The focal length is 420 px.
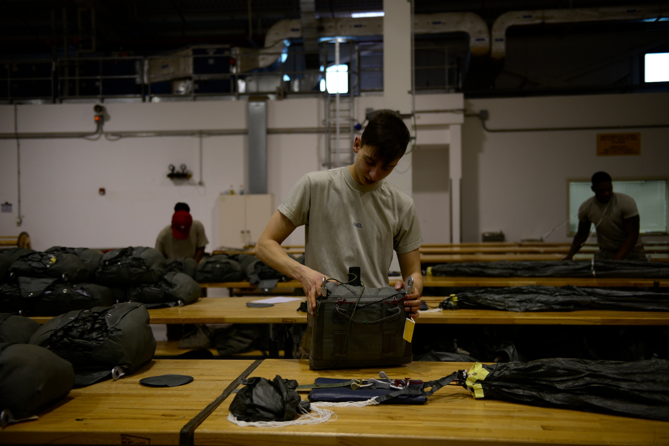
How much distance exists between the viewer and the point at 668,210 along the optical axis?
24.6 ft

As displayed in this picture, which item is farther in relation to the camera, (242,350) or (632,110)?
(632,110)

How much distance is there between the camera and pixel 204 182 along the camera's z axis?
7871 millimetres

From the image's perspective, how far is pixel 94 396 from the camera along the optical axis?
1389 millimetres

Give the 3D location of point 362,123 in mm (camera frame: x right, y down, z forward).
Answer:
(473, -1698, 7211)

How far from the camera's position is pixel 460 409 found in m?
1.26

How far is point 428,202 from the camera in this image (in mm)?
7914

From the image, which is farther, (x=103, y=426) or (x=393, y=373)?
(x=393, y=373)

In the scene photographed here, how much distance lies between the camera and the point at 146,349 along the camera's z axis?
5.56ft

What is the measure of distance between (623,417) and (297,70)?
9.00 m

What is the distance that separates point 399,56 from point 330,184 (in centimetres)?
349

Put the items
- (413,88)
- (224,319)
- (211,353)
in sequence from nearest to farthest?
(224,319) → (211,353) → (413,88)

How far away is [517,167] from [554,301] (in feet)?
19.2

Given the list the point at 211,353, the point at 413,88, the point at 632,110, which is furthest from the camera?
the point at 632,110

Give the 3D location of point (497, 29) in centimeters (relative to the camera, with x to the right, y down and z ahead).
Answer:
(283, -337, 731)

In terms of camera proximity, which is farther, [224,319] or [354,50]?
[354,50]

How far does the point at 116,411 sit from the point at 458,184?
690 centimetres

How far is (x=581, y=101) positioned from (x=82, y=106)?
920cm

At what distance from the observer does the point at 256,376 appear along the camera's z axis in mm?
1460

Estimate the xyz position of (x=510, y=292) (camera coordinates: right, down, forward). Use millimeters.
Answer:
(1167, 462, 2793)

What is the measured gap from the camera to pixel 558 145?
7672mm

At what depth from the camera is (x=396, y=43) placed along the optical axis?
15.1ft

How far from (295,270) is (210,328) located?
10.1ft
